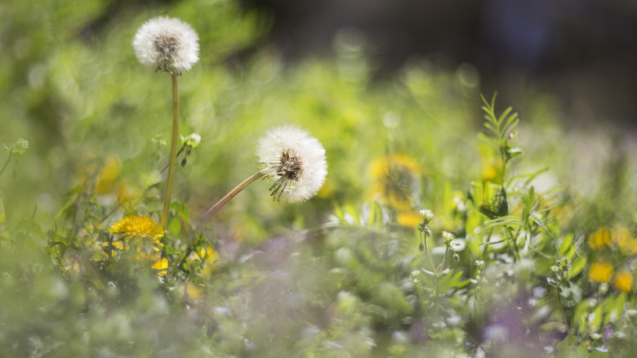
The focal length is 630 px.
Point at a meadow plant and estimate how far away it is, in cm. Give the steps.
Location: (173, 60)
Endpoints: (165, 227), (167, 18)
Size in pixels = √((167 − 165)² + (227 − 18)²) = 209 px
Actual size ≈ 10.6 cm
Depth = focal length × actual size ÷ size in pixels = 630 × 10.6 ÷ 209 = 32.0 cm
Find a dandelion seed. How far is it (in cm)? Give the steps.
Location: (291, 163)
Endpoints: (274, 128), (309, 197)
Size in pixels = √((309 − 274)² + (197 − 128)²) = 77 px
Actual size ≈ 3.9 cm
Depth = focal length × actual size ÷ size in pixels = 630 × 3.9 ÷ 77 = 31.9 cm
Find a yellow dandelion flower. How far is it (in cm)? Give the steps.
Location: (396, 181)
Endpoints: (389, 155), (404, 209)
Size in pixels = √((404 − 389)² + (209 − 155)²) = 56 px
Actual size ≈ 4.2 cm
Depth = focal length × actual size ÷ size in pixels = 630 × 4.2 ÷ 56 = 47.2 cm
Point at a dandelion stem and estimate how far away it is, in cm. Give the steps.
Location: (173, 153)
Endpoints: (165, 228), (176, 74)
Size in pixels = √((176 − 165)² + (228 − 74)²) = 154 px
Actual size ≈ 7.8 cm
Depth = focal length × actual size ÷ size in pixels = 630 × 7.8 ÷ 154 = 31.9 cm
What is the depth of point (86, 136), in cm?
50.9
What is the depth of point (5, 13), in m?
0.477
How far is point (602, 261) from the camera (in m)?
0.406
